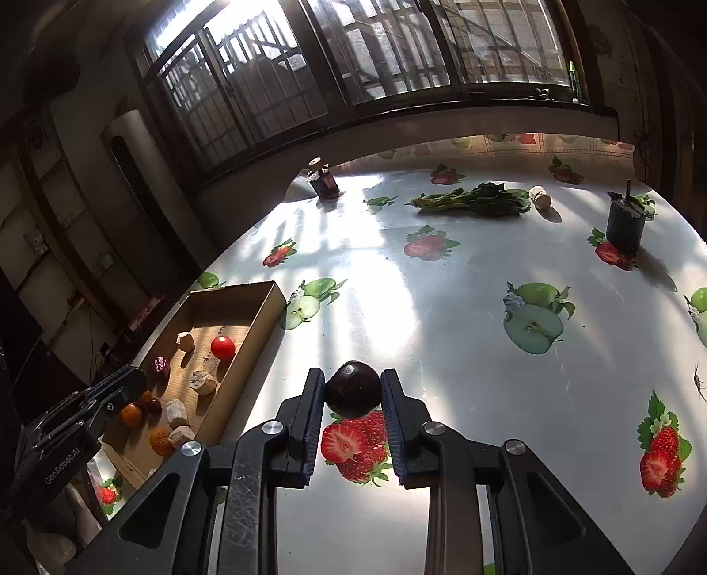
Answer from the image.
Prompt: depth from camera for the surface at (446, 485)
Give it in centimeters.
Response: The surface at (446, 485) sits about 5.0 cm away.

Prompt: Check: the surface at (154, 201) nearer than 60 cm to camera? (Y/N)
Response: N.

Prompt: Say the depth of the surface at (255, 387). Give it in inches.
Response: The depth is 10.4 in.

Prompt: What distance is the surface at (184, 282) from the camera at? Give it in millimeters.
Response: I'd say 1834 mm.

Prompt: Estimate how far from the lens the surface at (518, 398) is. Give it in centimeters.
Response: The surface at (518, 398) sits about 16.7 cm away.

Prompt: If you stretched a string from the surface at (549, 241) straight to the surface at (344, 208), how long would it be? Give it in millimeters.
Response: About 390 mm, straight-line.

